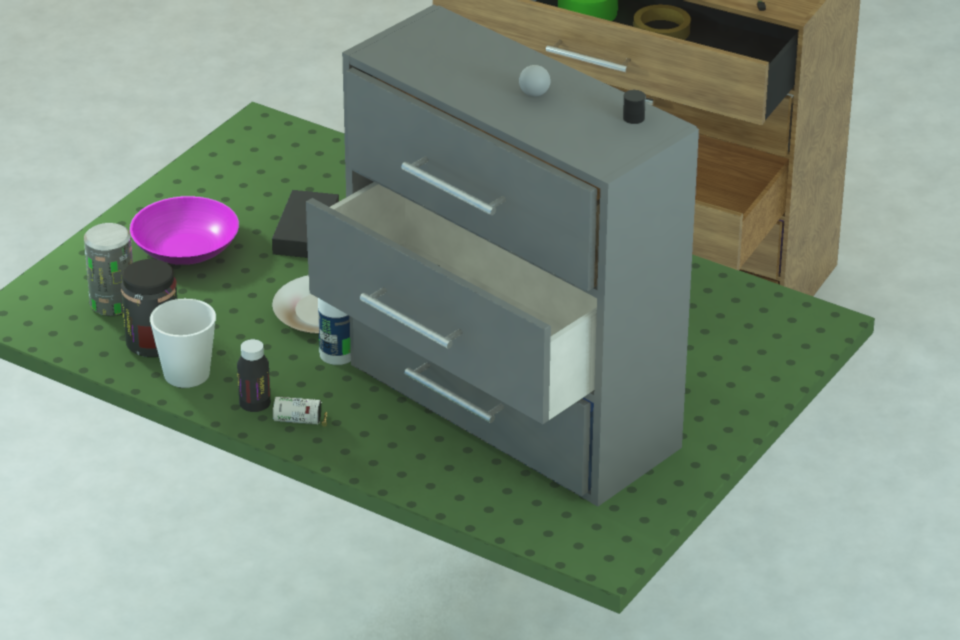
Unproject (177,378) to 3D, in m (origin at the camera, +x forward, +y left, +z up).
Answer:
(4.118, 0.418, -0.081)

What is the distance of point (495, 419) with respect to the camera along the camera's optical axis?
3973 millimetres

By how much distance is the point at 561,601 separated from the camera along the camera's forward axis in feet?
15.748

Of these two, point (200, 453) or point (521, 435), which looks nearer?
point (521, 435)

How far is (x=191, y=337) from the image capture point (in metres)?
4.066

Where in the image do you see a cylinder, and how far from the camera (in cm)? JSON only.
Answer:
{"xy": [634, 106], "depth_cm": 372.1}

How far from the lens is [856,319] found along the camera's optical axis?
167.88 inches

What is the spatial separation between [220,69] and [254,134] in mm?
1515

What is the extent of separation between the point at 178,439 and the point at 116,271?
963 mm

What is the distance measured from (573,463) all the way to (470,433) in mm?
205

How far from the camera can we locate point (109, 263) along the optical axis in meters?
4.208

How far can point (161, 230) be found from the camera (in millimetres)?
4428

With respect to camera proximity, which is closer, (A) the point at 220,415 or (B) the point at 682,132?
(B) the point at 682,132

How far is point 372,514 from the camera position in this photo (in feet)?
16.331

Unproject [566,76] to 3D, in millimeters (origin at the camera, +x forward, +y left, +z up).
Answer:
(3831, -111, 313)

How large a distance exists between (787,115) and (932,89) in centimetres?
107.9

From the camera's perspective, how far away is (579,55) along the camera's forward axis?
504.8cm

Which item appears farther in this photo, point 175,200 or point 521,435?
point 175,200

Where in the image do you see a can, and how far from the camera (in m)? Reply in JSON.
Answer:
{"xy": [107, 266], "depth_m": 4.210}
